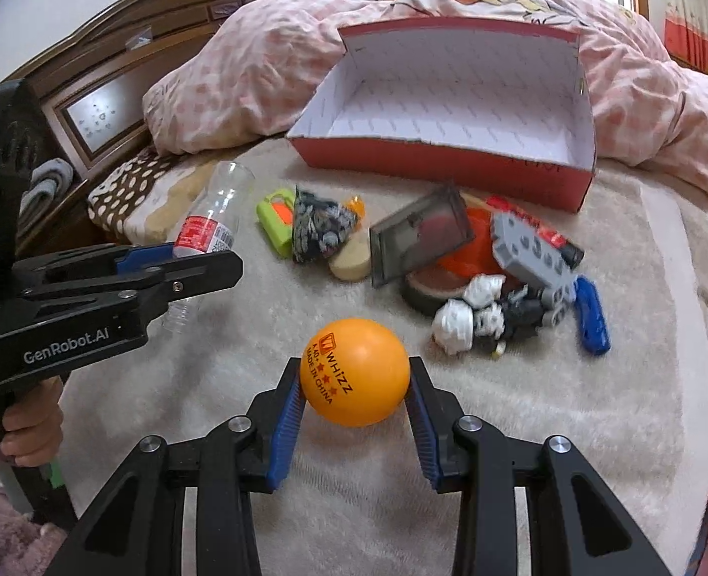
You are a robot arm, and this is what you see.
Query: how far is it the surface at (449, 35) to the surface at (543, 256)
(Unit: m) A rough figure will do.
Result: 0.27 m
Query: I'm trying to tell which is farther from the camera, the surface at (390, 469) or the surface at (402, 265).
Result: the surface at (402, 265)
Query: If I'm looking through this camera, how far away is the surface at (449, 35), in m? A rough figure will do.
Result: 0.23 m
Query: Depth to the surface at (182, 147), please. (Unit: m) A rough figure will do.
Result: 0.44 m
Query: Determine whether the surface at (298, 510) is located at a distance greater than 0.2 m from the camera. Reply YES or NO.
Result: NO
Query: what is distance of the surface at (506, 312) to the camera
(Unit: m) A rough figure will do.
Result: 0.13 m
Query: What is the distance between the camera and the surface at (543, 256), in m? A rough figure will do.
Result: 0.15 m
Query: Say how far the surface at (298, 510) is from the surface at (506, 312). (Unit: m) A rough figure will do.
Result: 0.13 m
